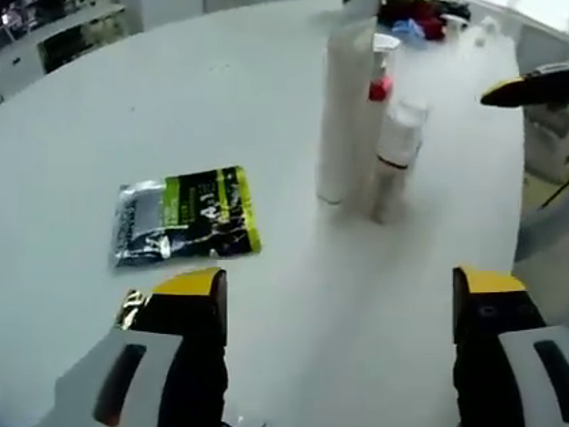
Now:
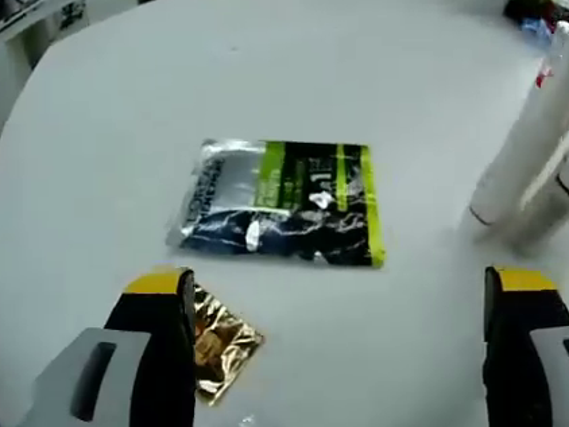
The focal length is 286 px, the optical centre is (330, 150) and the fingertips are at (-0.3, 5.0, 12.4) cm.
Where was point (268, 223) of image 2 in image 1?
[174, 236]
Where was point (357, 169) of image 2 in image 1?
[235, 184]
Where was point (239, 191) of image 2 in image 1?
[151, 219]
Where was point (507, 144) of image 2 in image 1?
[323, 139]
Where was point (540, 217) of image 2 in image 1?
[377, 188]
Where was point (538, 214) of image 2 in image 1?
[376, 187]
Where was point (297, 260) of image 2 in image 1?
[198, 257]
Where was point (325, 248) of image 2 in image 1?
[217, 246]
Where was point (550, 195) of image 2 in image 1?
[377, 169]
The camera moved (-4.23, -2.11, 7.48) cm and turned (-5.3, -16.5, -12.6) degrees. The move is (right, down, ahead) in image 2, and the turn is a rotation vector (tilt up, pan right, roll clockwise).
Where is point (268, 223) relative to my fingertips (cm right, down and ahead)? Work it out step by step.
Same point in image 1: (174, 236)
Lens distortion: too large to triangulate
Estimated depth: about 20.3 cm
Right of the camera: about -4.5 cm
Down from the camera: about 5.4 cm
Offset = (right, down, depth) - fingertips = (-4.5, 5.4, 20.3) - (-0.3, 5.0, 12.4) = (-4.2, 0.4, 7.9) cm
Would closing now pinch that exact spot? no
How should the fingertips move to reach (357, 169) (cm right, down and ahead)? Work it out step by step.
Same point in image 1: (235, 184)
Lens distortion: too large to triangulate
Estimated depth: about 24.8 cm
Right of the camera = (x - centre x) * depth / focal length = (357 - 330) * 24.8 / 286 = 2.3 cm
Down from the camera = (y - centre y) * depth / focal length = (169 - 150) * 24.8 / 286 = 1.6 cm
Offset = (right, down, depth) - fingertips = (2.3, 1.6, 24.8) - (-0.3, 5.0, 12.4) = (2.6, -3.4, 12.4) cm
Would closing now pinch that exact spot? no
